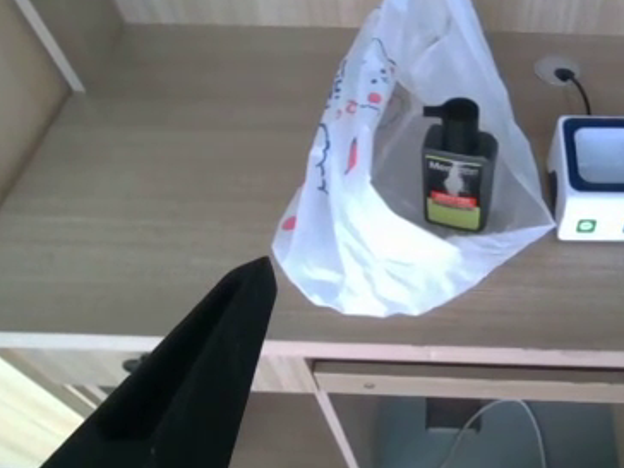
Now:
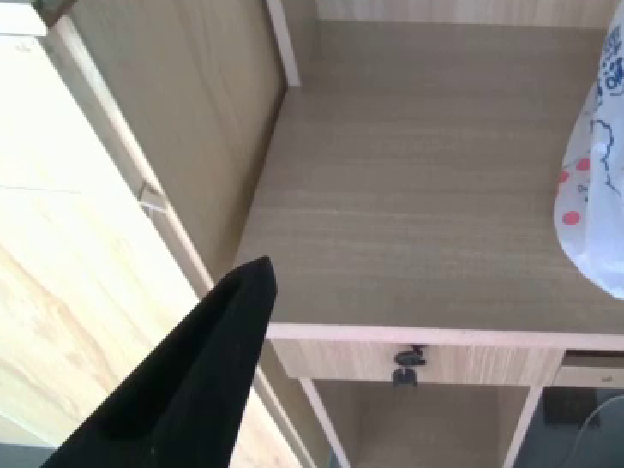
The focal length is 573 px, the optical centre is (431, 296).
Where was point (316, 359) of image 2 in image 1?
[68, 366]
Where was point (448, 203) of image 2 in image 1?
[196, 208]
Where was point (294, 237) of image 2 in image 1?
[29, 244]
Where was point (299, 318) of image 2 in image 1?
[12, 326]
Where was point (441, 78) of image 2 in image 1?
[231, 81]
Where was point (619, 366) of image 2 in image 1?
[371, 372]
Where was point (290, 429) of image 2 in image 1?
hidden
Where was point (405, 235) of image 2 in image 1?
[141, 242]
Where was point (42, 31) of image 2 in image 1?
out of view
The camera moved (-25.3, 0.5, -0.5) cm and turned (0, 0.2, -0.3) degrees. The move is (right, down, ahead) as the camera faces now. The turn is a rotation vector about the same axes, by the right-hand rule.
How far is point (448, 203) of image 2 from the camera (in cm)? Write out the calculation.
Match in image 1: (196, 208)
Lens distortion: small
With the camera's turn undone = (196, 208) rotated by (0, -0.2, 0.3) degrees = (194, 207)
Parallax in x = 194 − 448 = -254 px
Pixels from centre = 194 − 431 = -237 px
Depth = (focal length × move right − pixels from centre × move ahead) ÷ parallax = (573 × (-25.3) − (-237) × (-0.5)) ÷ (-254) = (-14496.9 − 118.5) ÷ (-254) = -14615.4 ÷ (-254) = 57.5 cm
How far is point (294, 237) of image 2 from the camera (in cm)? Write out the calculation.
Match in image 1: (29, 244)
Lens distortion: small
With the camera's turn undone = (29, 244) rotated by (0, -0.2, 0.3) degrees = (26, 242)
Parallax in x = 26 − 294 = -268 px
Pixels from centre = 26 − 431 = -405 px
Depth = (focal length × move right − pixels from centre × move ahead) ÷ parallax = (573 × (-25.3) − (-405) × (-0.5)) ÷ (-268) = (-14496.9 − 202.5) ÷ (-268) = -14699.4 ÷ (-268) = 54.8 cm
